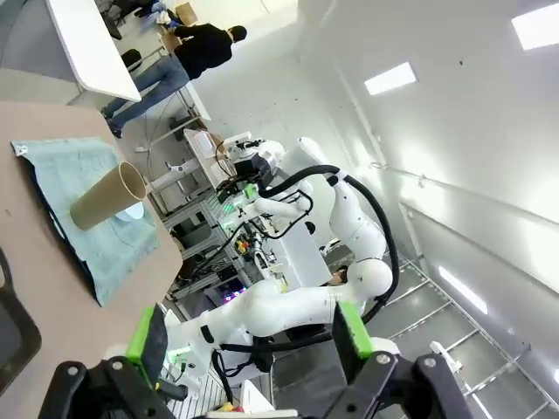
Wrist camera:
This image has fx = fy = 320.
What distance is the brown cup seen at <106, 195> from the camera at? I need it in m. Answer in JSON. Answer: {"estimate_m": 0.55}
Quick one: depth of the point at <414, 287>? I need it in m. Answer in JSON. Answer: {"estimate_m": 3.97}
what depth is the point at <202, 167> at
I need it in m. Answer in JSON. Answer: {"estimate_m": 2.11}
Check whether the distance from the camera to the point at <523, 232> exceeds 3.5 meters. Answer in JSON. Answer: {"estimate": false}
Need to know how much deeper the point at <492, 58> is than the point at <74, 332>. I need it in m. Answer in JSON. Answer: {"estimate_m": 0.85}
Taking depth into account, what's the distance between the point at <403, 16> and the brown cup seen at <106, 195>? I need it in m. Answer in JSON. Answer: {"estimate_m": 2.31}
